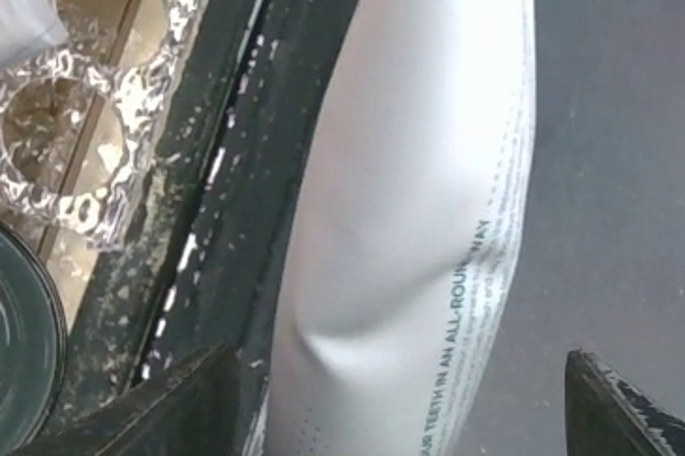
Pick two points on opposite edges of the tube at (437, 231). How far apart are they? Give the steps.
True size ≈ 2.7 cm
Opposite edges: (299, 202), (516, 248)
Apparent size = √((516 - 299)² + (248 - 202)²) = 222 px
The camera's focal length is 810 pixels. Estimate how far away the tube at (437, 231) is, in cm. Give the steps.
Depth = focal length · true size / apparent size = 810 · 2.7 / 222 = 9.9 cm
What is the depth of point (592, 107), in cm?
57.4
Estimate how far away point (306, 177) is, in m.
0.10
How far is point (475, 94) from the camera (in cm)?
8.6
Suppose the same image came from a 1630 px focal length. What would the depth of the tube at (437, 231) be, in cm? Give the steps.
Depth = focal length · true size / apparent size = 1630 · 2.7 / 222 = 19.8 cm
